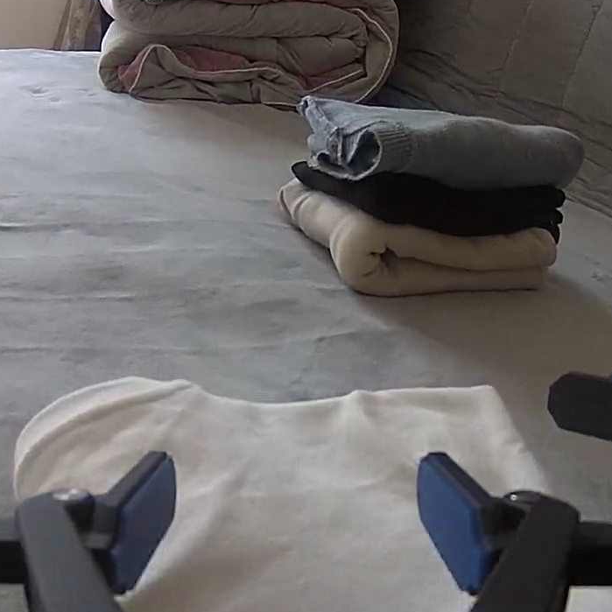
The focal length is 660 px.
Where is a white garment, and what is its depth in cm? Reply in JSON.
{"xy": [378, 256], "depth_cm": 45.8}
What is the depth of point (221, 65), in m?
1.013
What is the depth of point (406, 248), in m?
0.456
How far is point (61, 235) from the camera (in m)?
0.456
